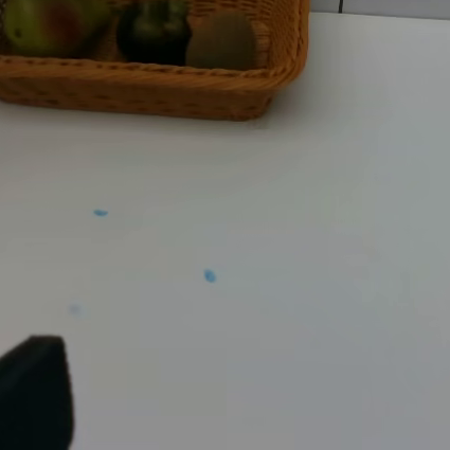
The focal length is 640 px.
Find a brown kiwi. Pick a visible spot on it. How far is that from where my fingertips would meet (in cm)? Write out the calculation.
Where the fingertips would meet: at (317, 365), depth ≈ 12.0 cm
Brown kiwi: at (222, 42), depth ≈ 55.4 cm
Forward = object depth - fingertip depth = 55.4 - 12.0 = 43.4 cm
Right of the fingertips ≈ -6.5 cm
Down from the fingertips ≈ -16.8 cm
Distance = sqrt(forward^2 + right^2 + down^2) = sqrt(43.4^2 + (-6.5)^2 + (-16.8)^2) = 47.0 cm
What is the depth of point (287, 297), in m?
0.462
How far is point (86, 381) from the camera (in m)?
0.411
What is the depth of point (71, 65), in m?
0.512
